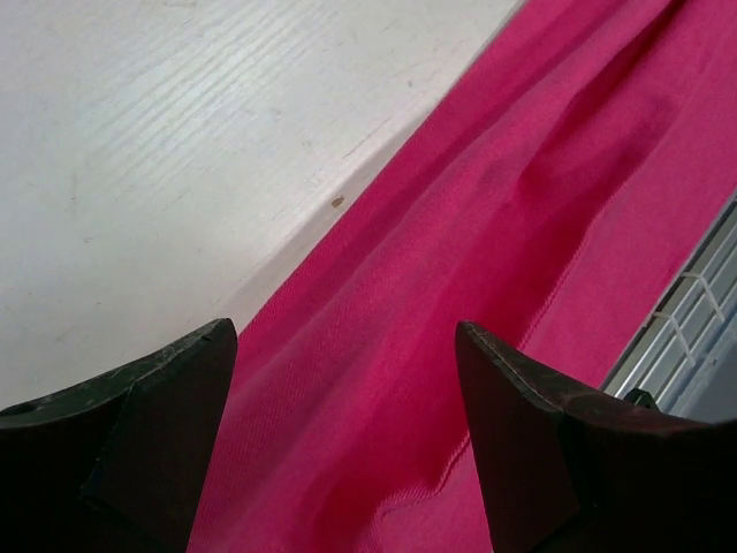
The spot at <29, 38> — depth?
I'd estimate 0.155 m.
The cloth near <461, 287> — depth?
I'd estimate 0.237 m.
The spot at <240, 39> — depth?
I'd estimate 0.186 m.
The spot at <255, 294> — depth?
I'd estimate 0.203 m.
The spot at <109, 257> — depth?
I'd estimate 0.174 m.
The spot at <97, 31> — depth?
I'd estimate 0.164 m.
